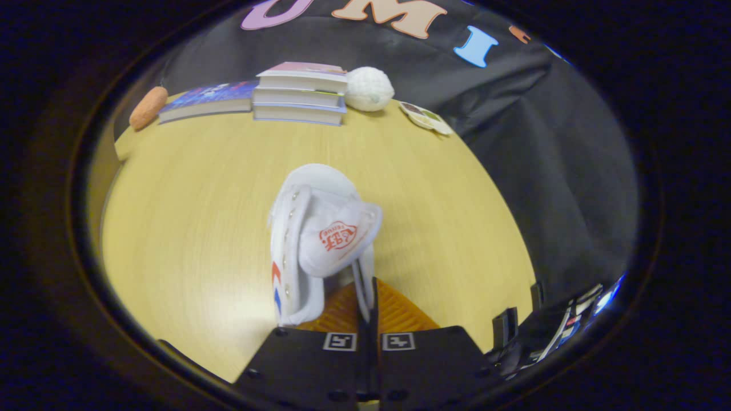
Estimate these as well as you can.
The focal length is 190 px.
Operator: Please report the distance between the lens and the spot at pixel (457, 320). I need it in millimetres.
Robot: About 169 mm
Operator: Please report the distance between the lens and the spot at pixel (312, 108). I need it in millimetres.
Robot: About 271 mm
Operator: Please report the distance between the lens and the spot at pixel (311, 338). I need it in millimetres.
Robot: About 62 mm
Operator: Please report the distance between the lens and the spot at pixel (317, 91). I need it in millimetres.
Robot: About 246 mm
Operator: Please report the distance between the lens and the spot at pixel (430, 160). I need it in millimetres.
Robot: About 368 mm
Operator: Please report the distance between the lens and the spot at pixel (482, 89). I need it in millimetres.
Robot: About 530 mm
